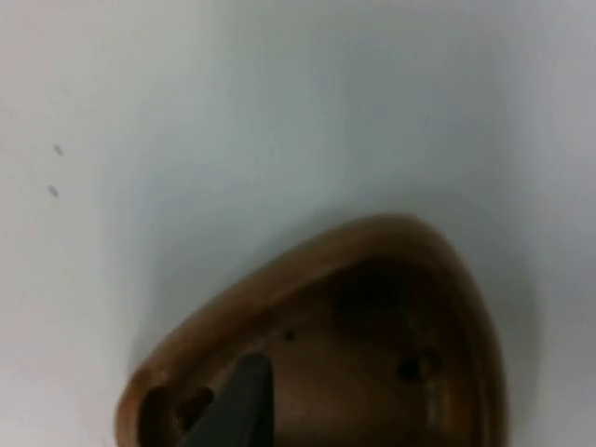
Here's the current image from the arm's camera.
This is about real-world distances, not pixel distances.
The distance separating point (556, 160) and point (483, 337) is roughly 0.053 m.
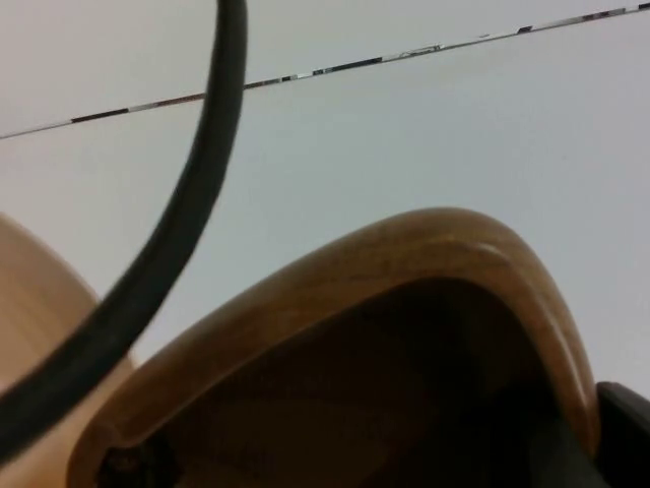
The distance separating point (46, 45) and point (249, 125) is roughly 0.134 m.
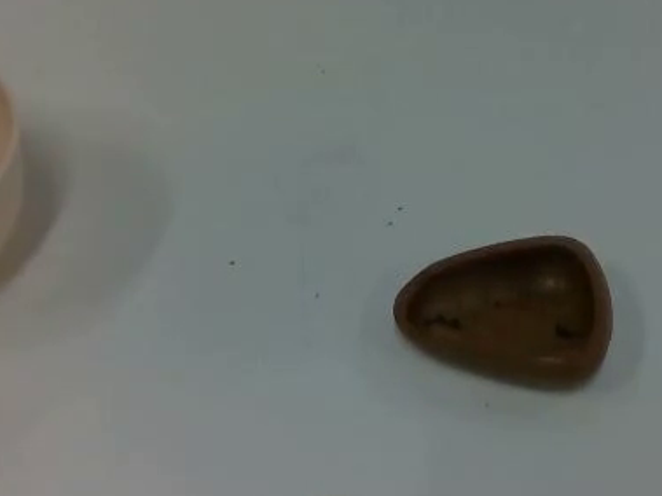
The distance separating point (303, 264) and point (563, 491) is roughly 0.169 m.
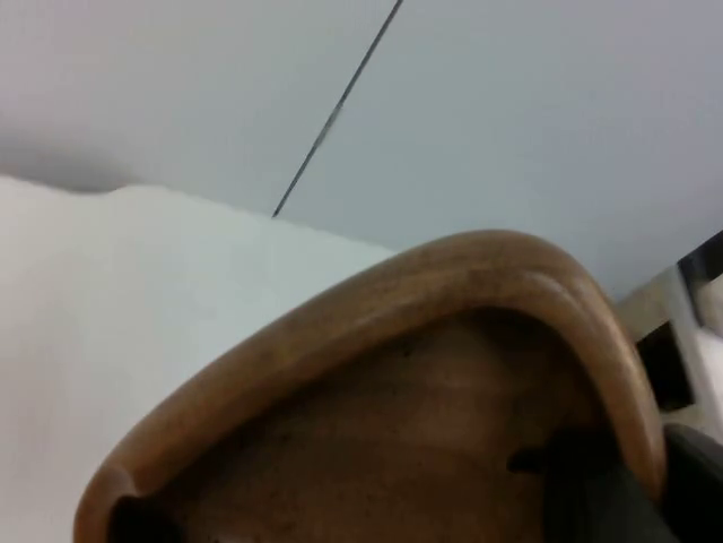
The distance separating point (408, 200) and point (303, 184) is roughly 0.100 m.
